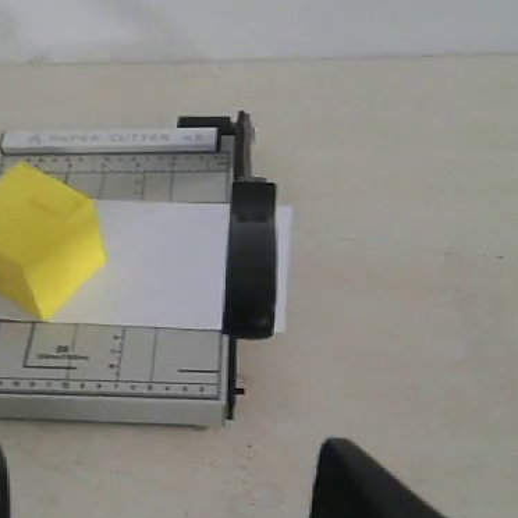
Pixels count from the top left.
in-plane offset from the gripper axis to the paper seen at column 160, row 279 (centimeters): right: 0.2, down: 6.6
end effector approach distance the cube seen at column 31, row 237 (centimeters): 27.6
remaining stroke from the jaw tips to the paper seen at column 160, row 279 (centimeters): 31.4
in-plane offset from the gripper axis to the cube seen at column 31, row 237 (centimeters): left: 7.1, down: 2.9
